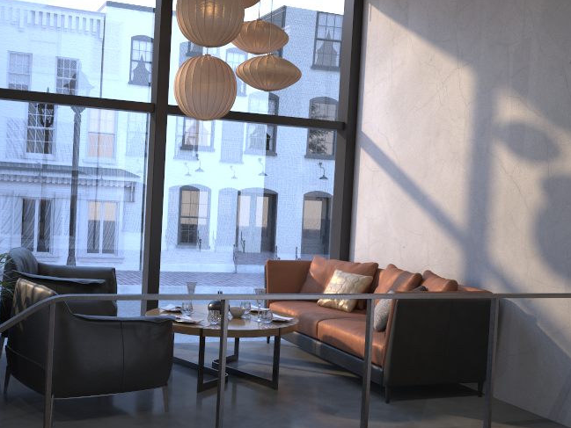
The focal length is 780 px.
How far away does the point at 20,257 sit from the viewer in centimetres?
565

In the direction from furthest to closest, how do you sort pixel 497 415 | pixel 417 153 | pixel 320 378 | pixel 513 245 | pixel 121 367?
1. pixel 417 153
2. pixel 320 378
3. pixel 513 245
4. pixel 497 415
5. pixel 121 367

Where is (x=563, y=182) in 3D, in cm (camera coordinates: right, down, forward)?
(174, -20, 489)

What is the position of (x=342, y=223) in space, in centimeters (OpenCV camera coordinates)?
(54, 9, 731)

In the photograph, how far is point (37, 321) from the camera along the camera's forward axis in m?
4.29

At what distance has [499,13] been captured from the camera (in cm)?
551

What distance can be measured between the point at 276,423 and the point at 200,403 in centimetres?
58

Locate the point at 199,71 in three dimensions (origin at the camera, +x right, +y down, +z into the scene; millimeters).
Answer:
(-615, -1015, 5570)

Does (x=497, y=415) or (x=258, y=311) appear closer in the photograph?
(x=497, y=415)

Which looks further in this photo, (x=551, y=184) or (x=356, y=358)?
(x=356, y=358)

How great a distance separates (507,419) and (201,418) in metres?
1.90

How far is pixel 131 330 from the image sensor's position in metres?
4.39

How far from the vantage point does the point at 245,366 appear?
5.91 m

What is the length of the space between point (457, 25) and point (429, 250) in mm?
1736

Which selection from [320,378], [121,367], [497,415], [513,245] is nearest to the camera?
[121,367]

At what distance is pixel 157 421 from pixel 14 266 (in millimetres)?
1742

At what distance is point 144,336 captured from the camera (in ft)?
14.6

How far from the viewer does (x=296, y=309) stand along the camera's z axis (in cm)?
637

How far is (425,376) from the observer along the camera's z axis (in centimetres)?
513

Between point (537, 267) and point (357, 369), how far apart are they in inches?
54.4

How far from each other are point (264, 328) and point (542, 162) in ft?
6.93

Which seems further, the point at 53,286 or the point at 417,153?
the point at 417,153

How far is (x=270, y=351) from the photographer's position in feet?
21.6
